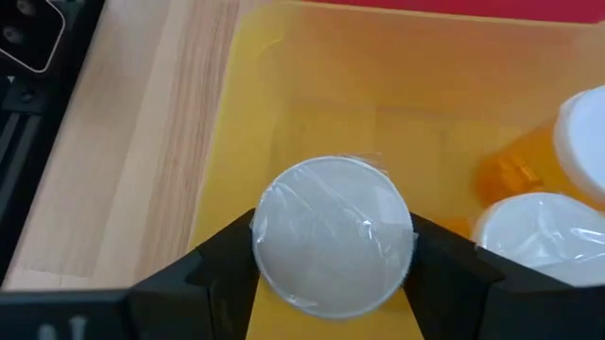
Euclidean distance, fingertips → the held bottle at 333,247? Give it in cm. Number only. 2.6
